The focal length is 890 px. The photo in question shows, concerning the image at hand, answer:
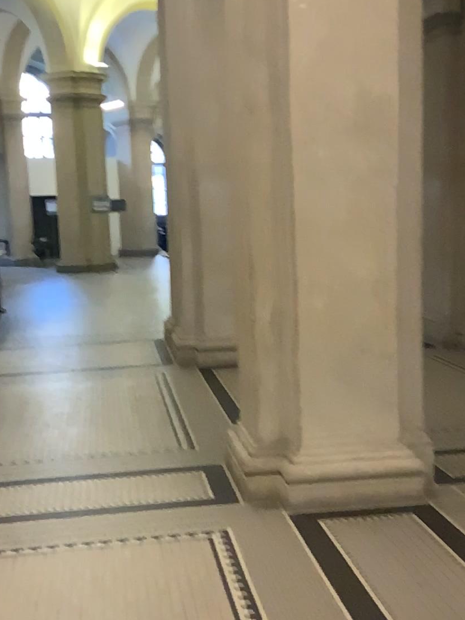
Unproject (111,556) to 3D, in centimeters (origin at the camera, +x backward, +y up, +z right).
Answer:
(-390, -109, -53)

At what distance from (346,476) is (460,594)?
110cm

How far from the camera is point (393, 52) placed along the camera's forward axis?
434 cm

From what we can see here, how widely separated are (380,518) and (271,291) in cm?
124

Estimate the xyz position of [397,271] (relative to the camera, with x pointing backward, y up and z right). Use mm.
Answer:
(-4476, 195, 821)

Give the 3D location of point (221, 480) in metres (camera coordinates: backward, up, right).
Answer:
(-4.87, -0.94, -0.06)

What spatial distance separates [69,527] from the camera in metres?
4.29

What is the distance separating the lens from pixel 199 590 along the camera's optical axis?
353 cm

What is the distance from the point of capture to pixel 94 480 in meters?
4.92

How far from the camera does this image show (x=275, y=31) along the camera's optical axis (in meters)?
4.31

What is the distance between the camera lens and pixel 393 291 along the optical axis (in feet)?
14.7

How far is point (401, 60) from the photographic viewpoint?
439 centimetres

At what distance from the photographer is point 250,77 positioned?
452cm

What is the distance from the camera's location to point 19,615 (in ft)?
11.0
